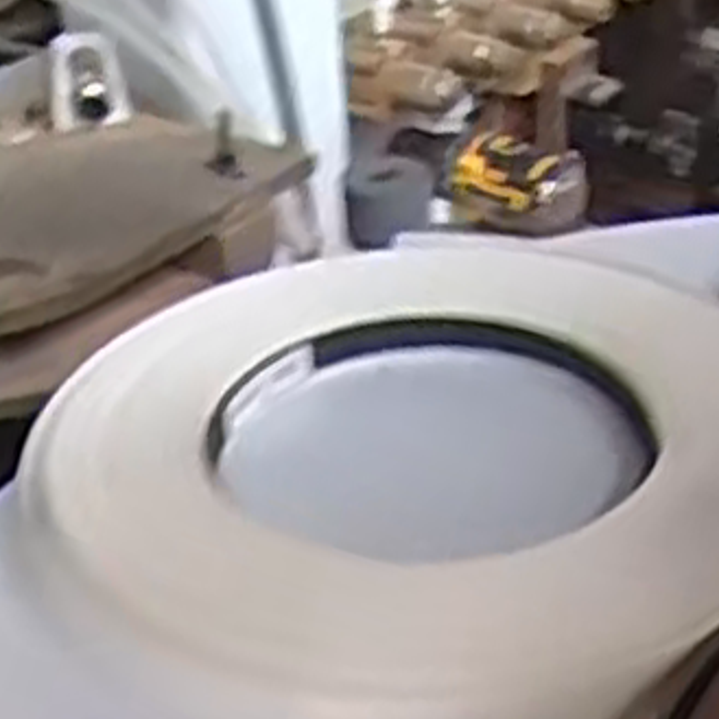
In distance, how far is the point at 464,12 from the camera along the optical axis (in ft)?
3.438

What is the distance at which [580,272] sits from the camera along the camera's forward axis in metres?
0.610

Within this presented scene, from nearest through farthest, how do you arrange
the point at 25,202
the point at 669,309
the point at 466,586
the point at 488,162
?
the point at 466,586 < the point at 669,309 < the point at 25,202 < the point at 488,162

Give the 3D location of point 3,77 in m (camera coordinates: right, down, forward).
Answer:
(-0.203, -0.160, 0.897)

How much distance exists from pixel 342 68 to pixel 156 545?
548mm

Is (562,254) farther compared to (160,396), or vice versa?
(562,254)

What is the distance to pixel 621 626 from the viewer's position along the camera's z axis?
0.439 m

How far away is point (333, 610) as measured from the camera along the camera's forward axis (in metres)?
0.438

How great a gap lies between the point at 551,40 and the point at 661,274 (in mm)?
555

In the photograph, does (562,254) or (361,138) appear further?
(361,138)

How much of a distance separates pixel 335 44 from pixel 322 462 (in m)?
0.440

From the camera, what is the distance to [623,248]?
2.135 ft

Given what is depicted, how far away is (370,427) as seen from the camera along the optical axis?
0.588 meters

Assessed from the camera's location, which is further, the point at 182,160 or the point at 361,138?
the point at 361,138

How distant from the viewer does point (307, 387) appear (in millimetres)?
582

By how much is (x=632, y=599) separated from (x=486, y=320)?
0.551ft

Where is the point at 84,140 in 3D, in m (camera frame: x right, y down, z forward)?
(-0.140, -0.111, 0.799)

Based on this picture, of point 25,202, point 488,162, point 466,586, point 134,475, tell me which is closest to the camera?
point 466,586

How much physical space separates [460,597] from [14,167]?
1.363ft

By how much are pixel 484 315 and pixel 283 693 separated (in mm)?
214

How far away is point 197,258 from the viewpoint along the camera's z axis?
2.495 feet

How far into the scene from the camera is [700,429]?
52.2cm

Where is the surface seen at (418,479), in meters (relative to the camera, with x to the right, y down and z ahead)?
(0.023, 0.046, 0.586)
